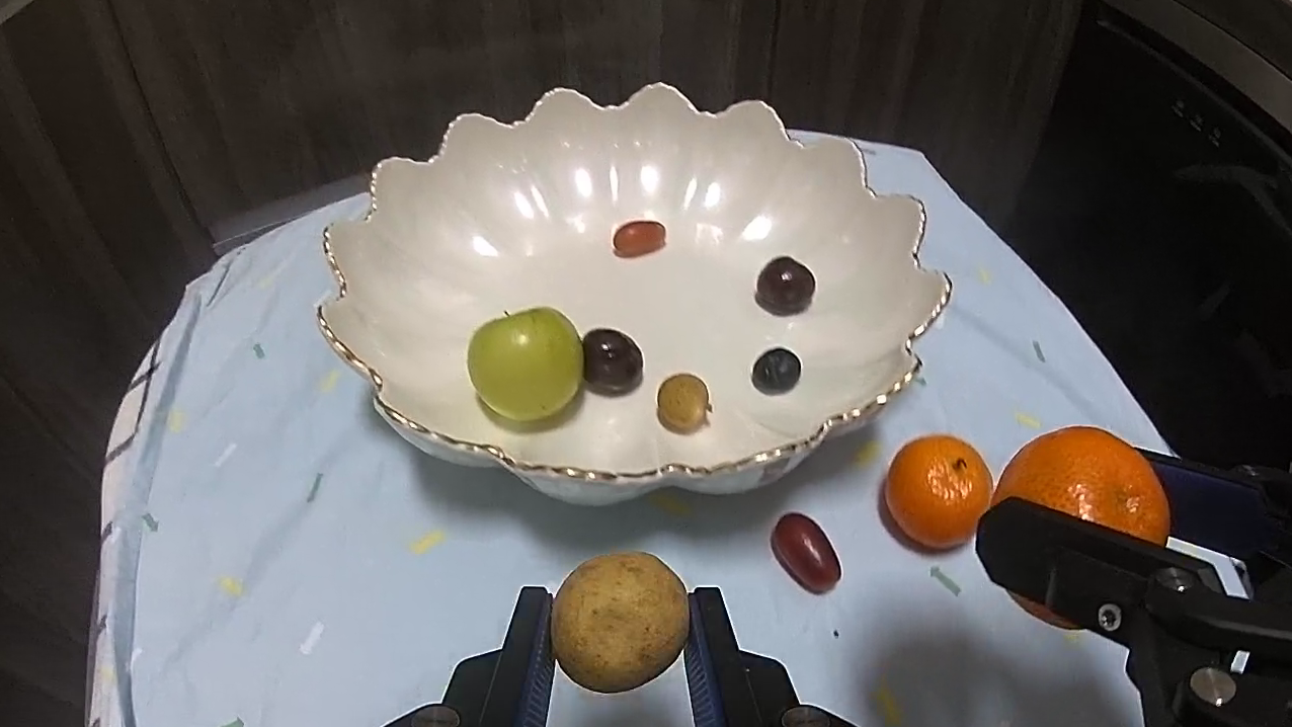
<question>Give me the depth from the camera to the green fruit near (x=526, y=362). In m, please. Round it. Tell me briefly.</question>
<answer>Roughly 0.24 meters.</answer>
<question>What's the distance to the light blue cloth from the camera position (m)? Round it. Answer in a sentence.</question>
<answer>It's 0.23 meters away.</answer>
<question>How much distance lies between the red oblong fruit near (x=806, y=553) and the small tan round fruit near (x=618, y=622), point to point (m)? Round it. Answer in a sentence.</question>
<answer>It comes to 0.14 meters.</answer>
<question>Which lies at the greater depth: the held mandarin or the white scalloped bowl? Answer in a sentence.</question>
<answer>I'd go with the white scalloped bowl.</answer>
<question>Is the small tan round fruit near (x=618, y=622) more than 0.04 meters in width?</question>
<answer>no</answer>
